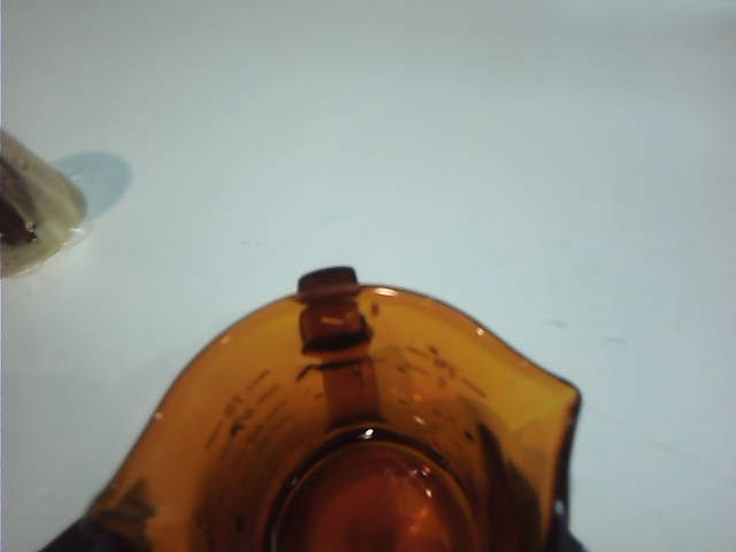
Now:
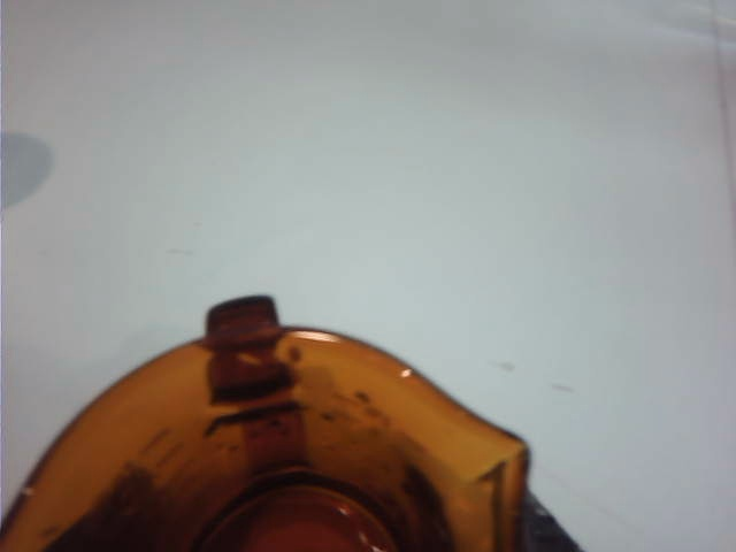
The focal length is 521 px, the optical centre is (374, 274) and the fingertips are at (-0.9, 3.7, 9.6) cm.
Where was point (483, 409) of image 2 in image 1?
[539, 362]
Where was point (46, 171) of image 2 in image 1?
[126, 182]
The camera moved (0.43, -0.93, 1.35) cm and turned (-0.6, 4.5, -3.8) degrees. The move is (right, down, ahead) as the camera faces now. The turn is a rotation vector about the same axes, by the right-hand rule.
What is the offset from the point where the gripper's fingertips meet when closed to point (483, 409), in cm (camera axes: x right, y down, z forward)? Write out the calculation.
In image 1: (539, 362)
Lens distortion: small
Corrected for the turn = (539, 362) rotated by (0.6, -4.5, 3.8) degrees = (489, 364)
Parallax in y = 364 - 409 = -45 px
Pixels from centre = 364 - 274 = 90 px
Depth = (focal length · move down - pixels from centre · move ahead) / parallax = (521 · (-0.93) - 90 · 1.35) / (-45) = (-484.53 - 121.5) / (-45) = -606.03 / (-45) = 13.5 cm
Right of the camera = (x - centre x) · depth / focal length = (483 - 374) · 13.5 / 521 = 2.8 cm
Down from the camera = (y - centre y) · depth / focal length = (409 - 274) · 13.5 / 521 = 3.5 cm
Offset = (right, down, depth) - fingertips = (2.8, 3.5, 13.5) - (-0.9, 3.7, 9.6) = (3.7, -0.2, 3.9) cm
Is that point where the fingertips would close? no
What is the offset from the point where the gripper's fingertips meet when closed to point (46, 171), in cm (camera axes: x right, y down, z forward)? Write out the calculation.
In image 1: (126, 182)
Lens distortion: small
Corrected for the turn = (126, 182) rotated by (0.6, -4.5, 3.8) degrees = (80, 154)
Parallax in x = 80 - 46 = 34 px
Pixels from centre = 80 - 374 = -294 px
Depth = (focal length · move right - pixels from centre · move ahead) / parallax = (521 · 0.43 - (-294) · 1.35) / 34 = (224.03 - (-396.9)) / 34 = 620.93 / 34 = 18.3 cm
Right of the camera = (x - centre x) · depth / focal length = (46 - 374) · 18.3 / 521 = -11.5 cm
Down from the camera = (y - centre y) · depth / focal length = (171 - 274) · 18.3 / 521 = -3.6 cm
Offset = (right, down, depth) - fingertips = (-11.5, -3.6, 18.3) - (-0.9, 3.7, 9.6) = (-10.6, -7.3, 8.7) cm
Is that point where the fingertips would close? no
